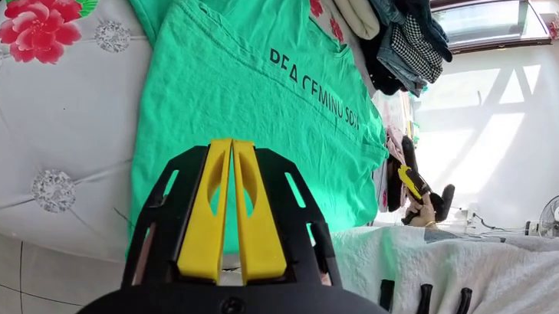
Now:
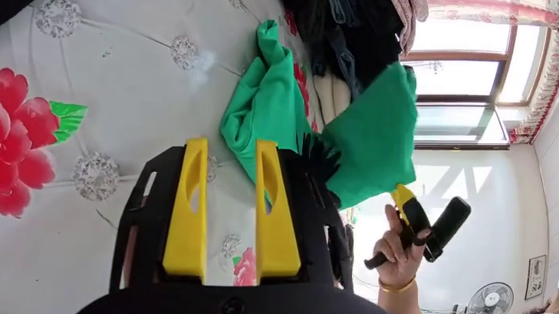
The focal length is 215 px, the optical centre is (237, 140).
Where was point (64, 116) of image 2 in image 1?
[85, 2]
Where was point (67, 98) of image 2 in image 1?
out of view
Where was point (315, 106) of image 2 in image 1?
[330, 6]
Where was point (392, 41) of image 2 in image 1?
out of view
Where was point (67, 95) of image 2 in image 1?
out of view
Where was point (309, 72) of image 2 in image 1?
out of view
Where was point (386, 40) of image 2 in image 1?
out of view
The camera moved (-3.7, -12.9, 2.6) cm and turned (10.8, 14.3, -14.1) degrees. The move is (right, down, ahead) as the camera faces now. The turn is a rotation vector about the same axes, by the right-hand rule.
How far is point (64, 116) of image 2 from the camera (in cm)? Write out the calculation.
Match in image 1: (85, 2)
Lens distortion: too large to triangulate
Depth by eye ≈ 11.6 cm
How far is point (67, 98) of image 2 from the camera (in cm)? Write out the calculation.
Match in image 1: out of view, so can't triangulate
Depth by eye ≈ 11.7 cm
